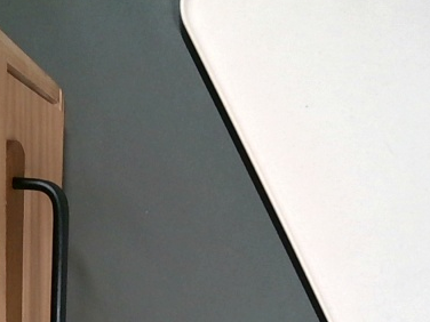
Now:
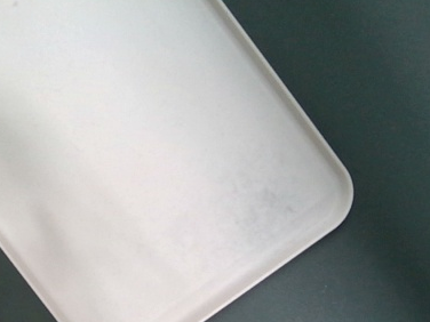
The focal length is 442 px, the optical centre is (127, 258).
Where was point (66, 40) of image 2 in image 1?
[412, 30]
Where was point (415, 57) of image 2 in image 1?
out of view
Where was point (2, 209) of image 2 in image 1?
[293, 198]
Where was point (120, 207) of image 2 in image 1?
[421, 218]
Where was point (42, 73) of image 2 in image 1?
[375, 62]
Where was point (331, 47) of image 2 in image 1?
out of view
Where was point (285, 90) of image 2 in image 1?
out of view
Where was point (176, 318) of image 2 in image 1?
out of view
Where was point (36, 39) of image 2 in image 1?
[377, 23]
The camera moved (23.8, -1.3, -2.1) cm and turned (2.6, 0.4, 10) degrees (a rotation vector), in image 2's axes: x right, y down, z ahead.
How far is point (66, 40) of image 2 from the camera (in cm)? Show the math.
Same point in image 1: (412, 30)
Lens distortion: small
Corrected for the turn = (412, 30) rotated by (-2.6, -0.4, -10) degrees = (360, 12)
Disparity in x = 360 - 66 = 294 px
Pixels from centre = 360 - 127 = 233 px
Depth = (focal length * move right - pixels from centre * move ahead) / disparity = (442 * 23.8 - 233 * (-2.1)) / 294 = (10519.6 - (-489.3)) / 294 = 11008.9 / 294 = 37.4 cm
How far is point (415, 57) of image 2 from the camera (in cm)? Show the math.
Same point in image 1: out of view, so can't triangulate
Estimated depth ≈ 35.0 cm
